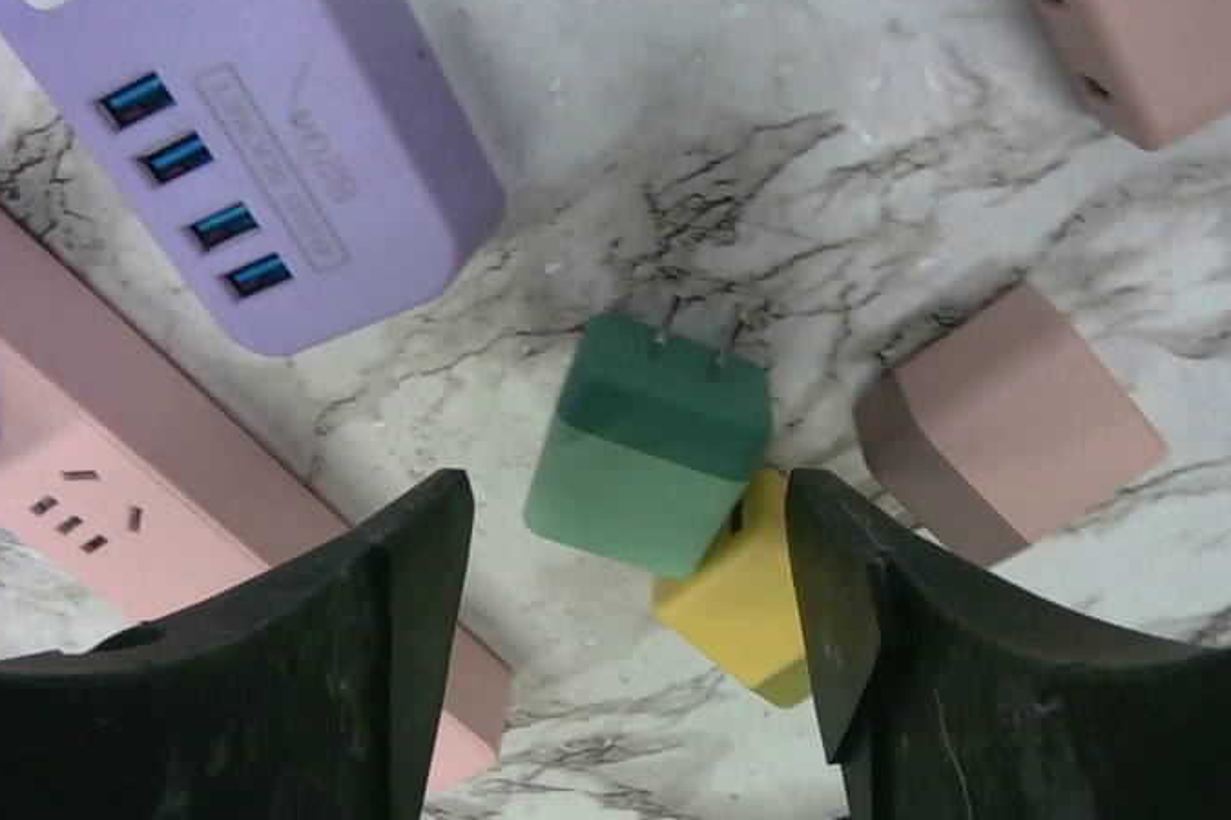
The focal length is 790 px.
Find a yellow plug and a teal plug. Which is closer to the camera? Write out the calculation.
Yellow plug: at (728, 609), depth ≈ 17.5 cm
Teal plug: at (659, 427), depth ≈ 15.2 cm
Comparison: 15.2 < 17.5
Answer: teal plug
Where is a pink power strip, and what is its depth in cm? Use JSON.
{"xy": [123, 474], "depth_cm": 16.2}
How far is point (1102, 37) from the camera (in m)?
0.115
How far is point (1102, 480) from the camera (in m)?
0.152
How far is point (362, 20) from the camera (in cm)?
12.0
